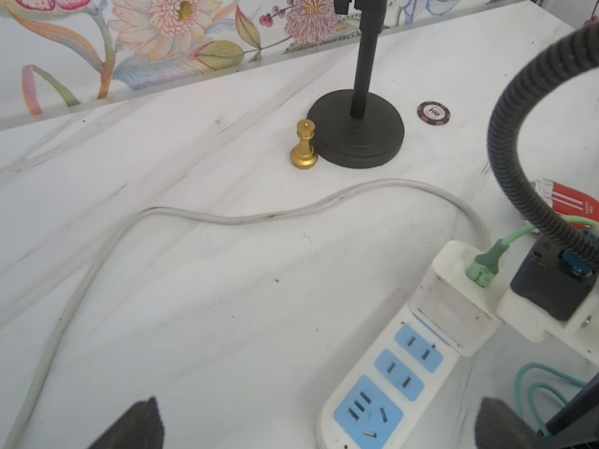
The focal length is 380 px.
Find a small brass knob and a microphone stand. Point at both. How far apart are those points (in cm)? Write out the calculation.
Small brass knob: pixel (304, 156), depth ≈ 39.5 cm
Microphone stand: pixel (357, 121), depth ≈ 42.3 cm
Gap across the image ≈ 7.0 cm
Depth gap = 42.3 - 39.5 = 2.8 cm
Total distance = √(gap across the image² + depth gap²) = √(7.0² + 2.8²) = 7.5 cm
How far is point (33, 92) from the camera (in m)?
0.427
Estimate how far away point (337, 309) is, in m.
0.315
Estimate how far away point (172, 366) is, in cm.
28.0
